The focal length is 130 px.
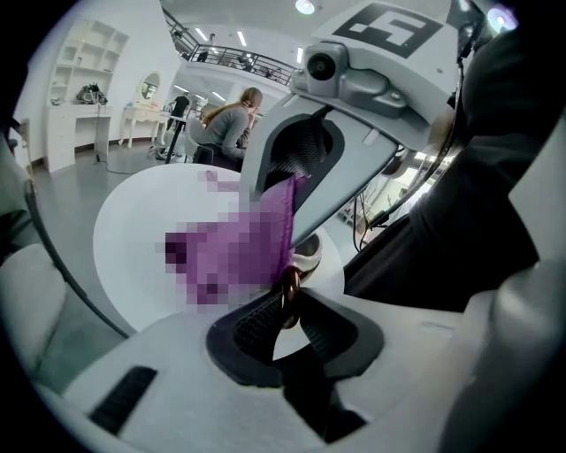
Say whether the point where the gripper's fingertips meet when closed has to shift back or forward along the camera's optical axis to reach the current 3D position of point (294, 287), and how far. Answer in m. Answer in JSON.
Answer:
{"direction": "back", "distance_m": 0.025}

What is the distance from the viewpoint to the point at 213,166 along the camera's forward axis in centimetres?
38.8

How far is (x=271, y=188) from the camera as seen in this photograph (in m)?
0.105

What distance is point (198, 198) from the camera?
24.3 cm

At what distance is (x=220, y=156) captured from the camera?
0.906m

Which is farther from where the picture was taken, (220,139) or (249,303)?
(220,139)

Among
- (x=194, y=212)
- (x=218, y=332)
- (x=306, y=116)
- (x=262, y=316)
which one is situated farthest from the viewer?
(x=194, y=212)

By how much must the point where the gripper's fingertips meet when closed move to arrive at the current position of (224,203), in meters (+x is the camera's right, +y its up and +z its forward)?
(-0.150, 0.099, 0.170)

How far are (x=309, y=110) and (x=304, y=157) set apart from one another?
0.043 metres

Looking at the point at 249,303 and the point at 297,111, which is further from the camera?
the point at 297,111

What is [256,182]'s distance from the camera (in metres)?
0.106

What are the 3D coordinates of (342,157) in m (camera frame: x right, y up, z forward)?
(0.039, 0.047, 0.085)

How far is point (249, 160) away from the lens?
0.109 meters

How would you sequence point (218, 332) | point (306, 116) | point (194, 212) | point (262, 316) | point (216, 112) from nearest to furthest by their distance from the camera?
point (218, 332)
point (262, 316)
point (306, 116)
point (194, 212)
point (216, 112)

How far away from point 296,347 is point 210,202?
0.290 meters

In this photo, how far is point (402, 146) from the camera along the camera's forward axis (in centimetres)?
7.0

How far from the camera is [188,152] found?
80.3cm

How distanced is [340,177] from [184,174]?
362 mm

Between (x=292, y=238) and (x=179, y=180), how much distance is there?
314 mm

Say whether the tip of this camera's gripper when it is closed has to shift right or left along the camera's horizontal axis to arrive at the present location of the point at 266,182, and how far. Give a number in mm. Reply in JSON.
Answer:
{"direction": "left", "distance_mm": 25}

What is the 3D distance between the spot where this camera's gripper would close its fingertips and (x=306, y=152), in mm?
119

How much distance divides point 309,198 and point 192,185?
0.975ft

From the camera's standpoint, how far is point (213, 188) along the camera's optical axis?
0.302 meters

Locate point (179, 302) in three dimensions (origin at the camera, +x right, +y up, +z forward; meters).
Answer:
(-0.108, -0.079, 0.100)

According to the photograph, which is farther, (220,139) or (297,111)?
(220,139)

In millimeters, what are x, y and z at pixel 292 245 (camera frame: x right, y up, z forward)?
(3, -16, 97)

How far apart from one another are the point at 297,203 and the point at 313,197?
0.012 m
